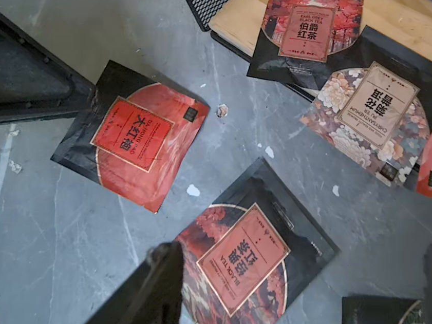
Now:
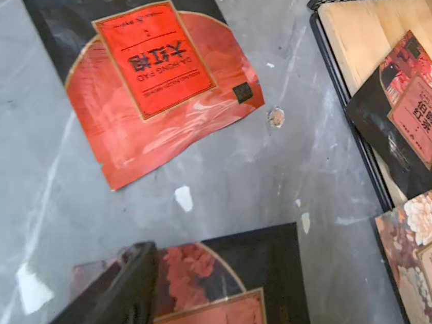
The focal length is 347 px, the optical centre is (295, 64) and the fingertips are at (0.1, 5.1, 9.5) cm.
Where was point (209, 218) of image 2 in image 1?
[211, 191]
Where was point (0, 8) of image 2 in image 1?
[61, 177]
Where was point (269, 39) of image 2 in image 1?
[195, 71]
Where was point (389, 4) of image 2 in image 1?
out of view
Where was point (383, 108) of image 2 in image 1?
[274, 51]
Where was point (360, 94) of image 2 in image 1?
[255, 56]
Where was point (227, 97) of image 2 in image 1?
[183, 124]
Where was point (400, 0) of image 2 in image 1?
out of view
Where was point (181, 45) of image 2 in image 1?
[141, 116]
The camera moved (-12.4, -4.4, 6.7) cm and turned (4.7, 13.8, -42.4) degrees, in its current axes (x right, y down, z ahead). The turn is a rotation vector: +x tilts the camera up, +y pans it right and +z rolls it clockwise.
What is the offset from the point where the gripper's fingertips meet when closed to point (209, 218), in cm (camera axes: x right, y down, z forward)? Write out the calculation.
In image 1: (211, 191)
Lens distortion: small
Corrected for the turn = (211, 191) rotated by (-4.7, -13.8, 42.4) degrees = (31, 102)
Disparity in x = 31 - 209 = -178 px
Pixels from centre = 31 - 295 = -264 px
Depth = (focal length × move right - pixels from centre × move ahead) / disparity = (347 × (-12.4) - (-264) × 6.7) / (-178) = (-4302.8 - (-1768.8)) / (-178) = -2534 / (-178) = 14.2 cm
Right of the camera ≈ -3.5 cm
Down from the camera ≈ 5.9 cm
From the fingertips = (right, down, depth) - fingertips = (-3.5, 5.9, 14.2) - (0.1, 5.1, 9.5) = (-3.6, 0.8, 4.7) cm
If I closed now, would that point be between the fingertips? no
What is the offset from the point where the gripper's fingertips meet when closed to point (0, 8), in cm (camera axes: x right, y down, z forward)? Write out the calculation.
In image 1: (61, 177)
Lens distortion: small, but non-square pixels can throw off triangulation
Depth ≈ 14.3 cm
Right of the camera = (x - centre x) × depth / focal length = (0 - 295) × 14.3 / 347 = -12.2 cm
Down from the camera = (y - centre y) × depth / focal length = (8 - 64) × 14.3 / 347 = -2.3 cm
From the fingertips = (right, down, depth) - fingertips = (-12.2, -2.3, 14.3) - (0.1, 5.1, 9.5) = (-12.3, -7.4, 4.8) cm
If I closed now, would that point be between the fingertips? no
